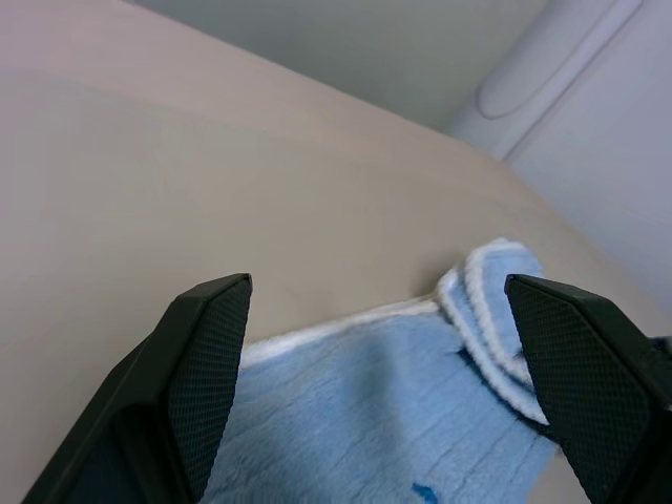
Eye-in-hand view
Need the farther of the towel at x=378, y=421 and point x=306, y=461 from the camera. Format: JSON
Answer: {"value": "towel at x=378, y=421"}
Let me know the depth of point x=350, y=385. Report lengths in cm. Format: JSON
Answer: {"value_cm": 16.0}
camera to point x=292, y=389 distance pls
Report lengths in cm. Format: JSON
Answer: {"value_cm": 14.6}
